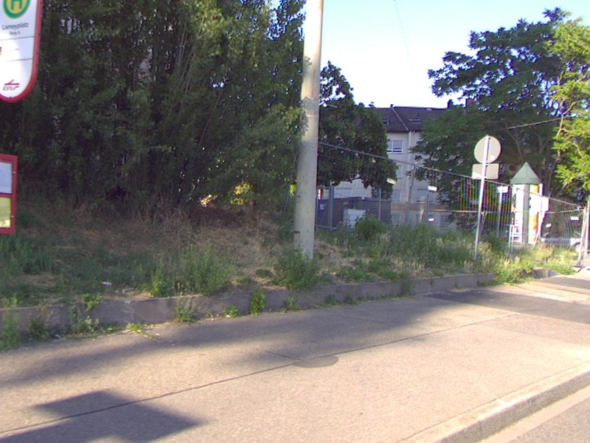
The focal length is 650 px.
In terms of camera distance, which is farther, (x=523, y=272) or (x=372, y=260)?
(x=523, y=272)

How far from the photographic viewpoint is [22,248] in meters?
7.81

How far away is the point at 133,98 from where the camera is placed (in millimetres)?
9424

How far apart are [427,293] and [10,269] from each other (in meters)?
7.56

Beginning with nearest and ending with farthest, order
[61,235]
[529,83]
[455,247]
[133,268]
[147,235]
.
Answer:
1. [133,268]
2. [61,235]
3. [147,235]
4. [455,247]
5. [529,83]

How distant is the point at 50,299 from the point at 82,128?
11.8 feet

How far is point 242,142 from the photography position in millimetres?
10876

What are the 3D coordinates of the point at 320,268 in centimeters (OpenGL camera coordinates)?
(39, -78, -1145)

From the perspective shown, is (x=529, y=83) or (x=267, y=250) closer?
(x=267, y=250)

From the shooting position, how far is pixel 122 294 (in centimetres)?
744

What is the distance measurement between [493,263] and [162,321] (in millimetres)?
9707

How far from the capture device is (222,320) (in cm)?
799

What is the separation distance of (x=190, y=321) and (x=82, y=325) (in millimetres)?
1469

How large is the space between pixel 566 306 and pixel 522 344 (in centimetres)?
412

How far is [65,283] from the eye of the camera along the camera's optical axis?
730 cm

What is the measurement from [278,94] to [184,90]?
2.52m

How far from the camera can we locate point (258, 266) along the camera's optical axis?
1050 cm

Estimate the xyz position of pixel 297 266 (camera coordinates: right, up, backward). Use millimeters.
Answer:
(10, -626, -9610)

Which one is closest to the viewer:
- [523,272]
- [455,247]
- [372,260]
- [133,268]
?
[133,268]

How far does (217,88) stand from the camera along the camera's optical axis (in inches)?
450

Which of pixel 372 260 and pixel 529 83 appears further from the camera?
pixel 529 83

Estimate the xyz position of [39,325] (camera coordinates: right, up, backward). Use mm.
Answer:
(-2598, -1036, -6320)

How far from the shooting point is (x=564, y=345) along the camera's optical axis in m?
8.32
